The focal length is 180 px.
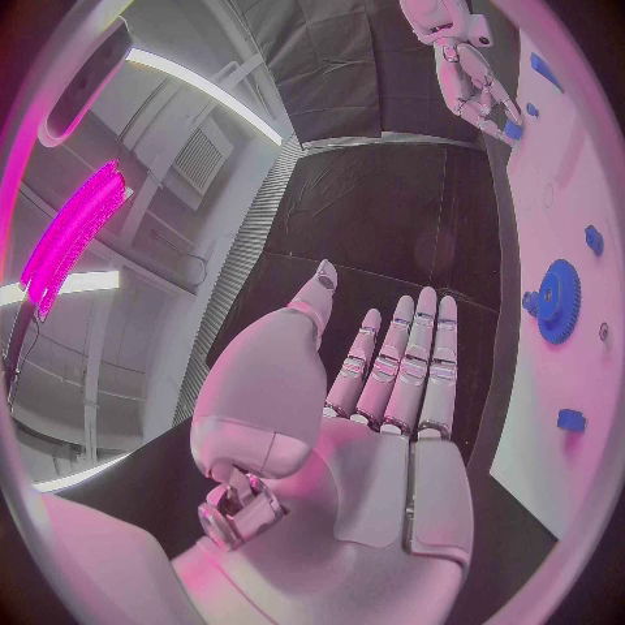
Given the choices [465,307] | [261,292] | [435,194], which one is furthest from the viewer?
[261,292]

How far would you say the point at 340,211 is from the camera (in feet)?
2.974

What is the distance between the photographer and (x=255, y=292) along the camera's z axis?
1045 mm

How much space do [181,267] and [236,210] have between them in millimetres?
777

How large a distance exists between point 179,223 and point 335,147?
168.6 centimetres

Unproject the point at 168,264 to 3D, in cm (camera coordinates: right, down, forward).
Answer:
(-158.2, -42.6, 148.5)

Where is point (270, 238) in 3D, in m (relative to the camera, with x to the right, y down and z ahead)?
(-0.305, -0.406, 1.122)

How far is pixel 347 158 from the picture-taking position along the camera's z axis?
3.297ft

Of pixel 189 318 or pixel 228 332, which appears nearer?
pixel 228 332

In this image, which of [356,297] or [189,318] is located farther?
[189,318]

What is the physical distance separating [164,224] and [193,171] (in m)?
0.551

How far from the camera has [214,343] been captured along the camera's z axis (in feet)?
3.642

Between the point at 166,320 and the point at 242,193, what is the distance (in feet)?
4.277

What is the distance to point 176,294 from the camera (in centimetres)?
146.3

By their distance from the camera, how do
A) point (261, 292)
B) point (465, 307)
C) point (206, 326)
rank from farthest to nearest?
point (206, 326) > point (261, 292) > point (465, 307)

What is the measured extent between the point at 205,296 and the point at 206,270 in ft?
0.803

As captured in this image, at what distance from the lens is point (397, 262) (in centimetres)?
70.3

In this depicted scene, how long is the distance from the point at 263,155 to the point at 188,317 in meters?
1.545

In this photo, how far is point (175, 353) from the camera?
1.329m

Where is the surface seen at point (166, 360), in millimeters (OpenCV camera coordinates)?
(-1448, 355, 1324)

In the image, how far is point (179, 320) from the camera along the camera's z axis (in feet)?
4.609

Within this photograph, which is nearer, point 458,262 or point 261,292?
point 458,262

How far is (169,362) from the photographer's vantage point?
1.316 meters
